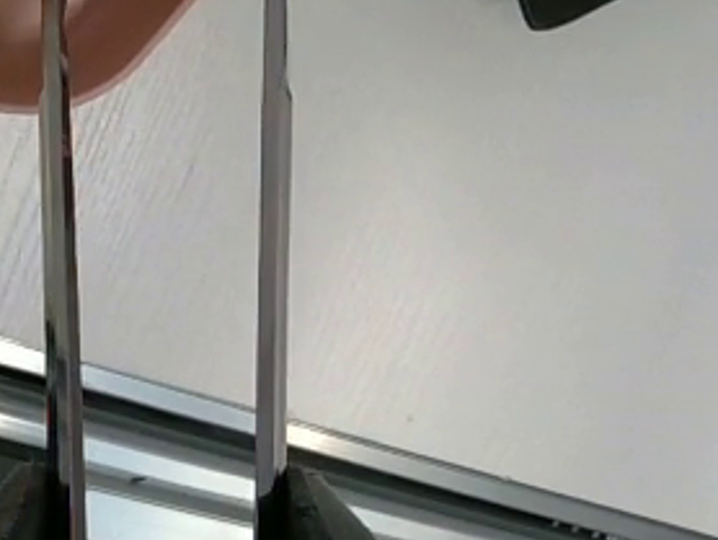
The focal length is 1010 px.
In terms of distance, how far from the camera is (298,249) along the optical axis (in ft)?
1.083

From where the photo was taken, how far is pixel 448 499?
0.406m

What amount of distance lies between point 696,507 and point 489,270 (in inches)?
6.61

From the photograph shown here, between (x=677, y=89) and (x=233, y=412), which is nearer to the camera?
(x=233, y=412)

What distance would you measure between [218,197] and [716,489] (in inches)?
10.57

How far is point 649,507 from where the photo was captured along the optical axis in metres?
0.441

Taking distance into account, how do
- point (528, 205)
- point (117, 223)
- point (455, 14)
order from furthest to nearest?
point (528, 205) > point (455, 14) > point (117, 223)

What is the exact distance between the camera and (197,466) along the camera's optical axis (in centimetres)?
34.3

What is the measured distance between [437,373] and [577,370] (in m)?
0.060

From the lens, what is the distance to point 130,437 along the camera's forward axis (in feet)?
1.082

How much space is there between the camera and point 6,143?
27.9 cm

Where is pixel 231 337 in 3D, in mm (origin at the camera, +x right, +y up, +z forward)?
(-43, -22, 331)

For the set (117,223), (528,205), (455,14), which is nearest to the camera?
(117,223)

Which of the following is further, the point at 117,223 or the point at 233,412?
the point at 233,412

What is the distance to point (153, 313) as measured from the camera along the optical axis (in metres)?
0.316

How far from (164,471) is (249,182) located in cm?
10.4

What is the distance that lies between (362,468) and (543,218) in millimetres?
112

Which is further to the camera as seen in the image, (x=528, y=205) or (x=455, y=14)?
(x=528, y=205)

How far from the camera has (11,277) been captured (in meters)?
0.293

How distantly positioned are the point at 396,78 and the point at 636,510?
223 mm

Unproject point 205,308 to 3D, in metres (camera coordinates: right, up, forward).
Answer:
(-0.050, -0.013, 0.324)

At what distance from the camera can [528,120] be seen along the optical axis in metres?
0.349

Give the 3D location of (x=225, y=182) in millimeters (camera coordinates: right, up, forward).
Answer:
(-42, 27, 312)
